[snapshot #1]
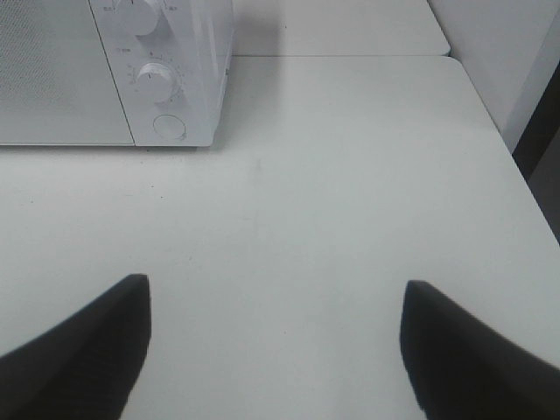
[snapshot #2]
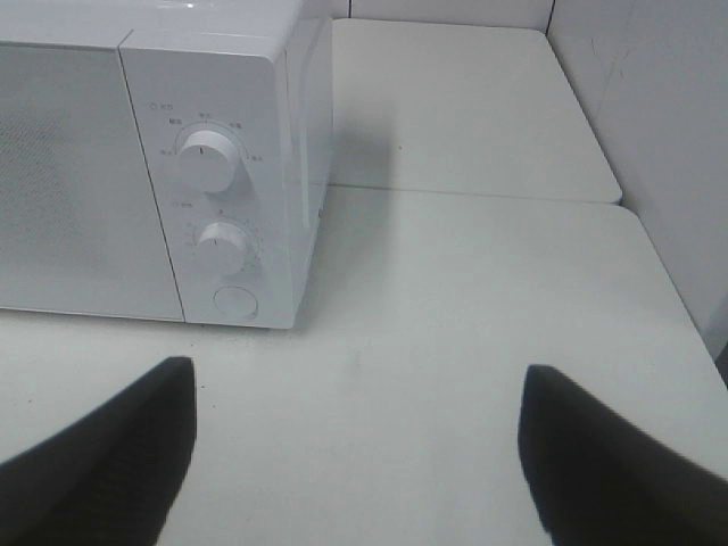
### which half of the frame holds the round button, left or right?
left

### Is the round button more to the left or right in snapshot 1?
left

